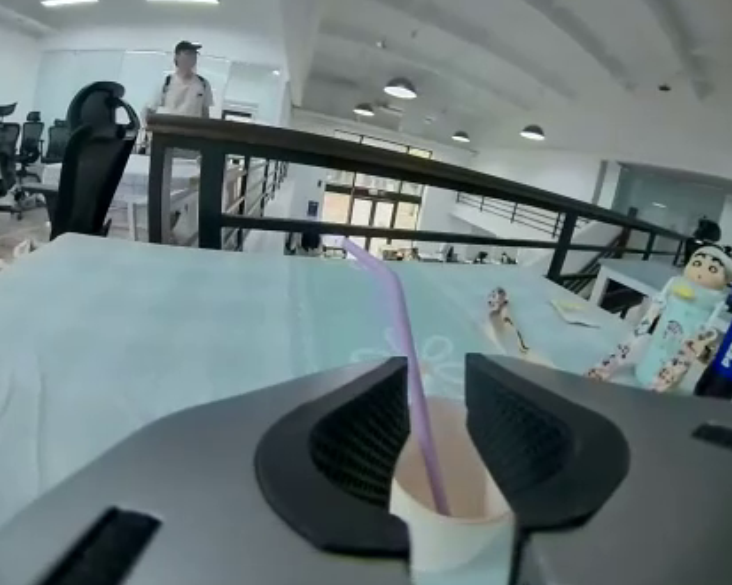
Find the distance between the surface at [401, 142] and the camera. Give it in m. Return JSON.
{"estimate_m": 6.38}
I'm trying to figure out how much farther back the surface at [488, 126] is than the surface at [319, 293]. Any idea (m)? Return JSON.
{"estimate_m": 5.63}
Between the surface at [576, 84] and the surface at [270, 279], which is further from where the shot was taken? Return JSON.
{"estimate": "surface at [576, 84]"}
